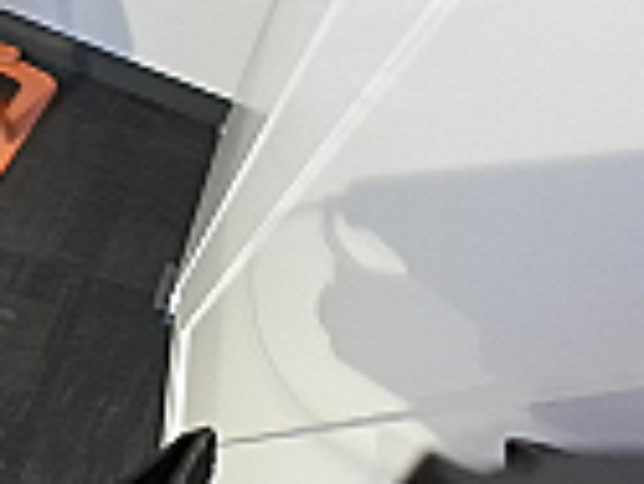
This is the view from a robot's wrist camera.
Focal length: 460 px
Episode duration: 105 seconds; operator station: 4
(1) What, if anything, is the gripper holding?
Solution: Nothing visible
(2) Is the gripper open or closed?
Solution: It appears open
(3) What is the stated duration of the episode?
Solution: 105 seconds
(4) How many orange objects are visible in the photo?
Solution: There is one orange object visible.
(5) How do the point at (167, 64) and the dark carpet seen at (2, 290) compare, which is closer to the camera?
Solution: the dark carpet seen at (2, 290)
